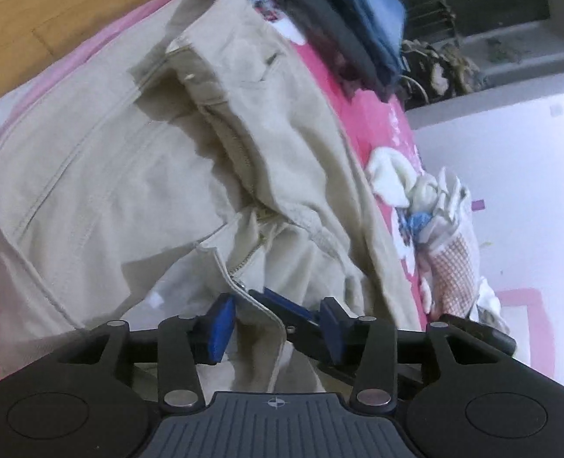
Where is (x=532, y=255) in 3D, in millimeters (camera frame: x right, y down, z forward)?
(1612, 172, 1635)

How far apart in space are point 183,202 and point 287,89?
0.615ft

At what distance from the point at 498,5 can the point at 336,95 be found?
11.258 feet

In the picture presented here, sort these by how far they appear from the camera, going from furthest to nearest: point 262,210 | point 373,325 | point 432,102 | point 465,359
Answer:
point 432,102
point 262,210
point 373,325
point 465,359

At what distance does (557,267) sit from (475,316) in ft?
4.540

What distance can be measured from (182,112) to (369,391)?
0.207 m

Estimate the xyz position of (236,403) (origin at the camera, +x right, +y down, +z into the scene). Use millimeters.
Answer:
(-9, 37, 61)

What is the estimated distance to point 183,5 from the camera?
0.742 ft

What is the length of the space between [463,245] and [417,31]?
118.45 inches

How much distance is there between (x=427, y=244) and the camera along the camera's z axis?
2.460 ft

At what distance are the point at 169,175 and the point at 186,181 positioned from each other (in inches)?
0.52

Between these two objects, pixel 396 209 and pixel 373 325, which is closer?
pixel 373 325

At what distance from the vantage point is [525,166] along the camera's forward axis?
65.33 inches

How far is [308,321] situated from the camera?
7.36 inches

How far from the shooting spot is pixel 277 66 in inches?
12.17

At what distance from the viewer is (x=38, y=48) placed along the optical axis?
1.633ft

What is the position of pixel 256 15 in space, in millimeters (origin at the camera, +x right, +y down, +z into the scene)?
(-27, -225, 290)

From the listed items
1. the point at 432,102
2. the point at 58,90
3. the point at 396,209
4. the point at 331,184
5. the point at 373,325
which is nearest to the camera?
the point at 373,325

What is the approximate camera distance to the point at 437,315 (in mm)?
761

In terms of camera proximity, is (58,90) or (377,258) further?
(377,258)

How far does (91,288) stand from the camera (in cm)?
13.6

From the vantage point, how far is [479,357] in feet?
0.232

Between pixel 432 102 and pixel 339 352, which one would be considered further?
pixel 432 102
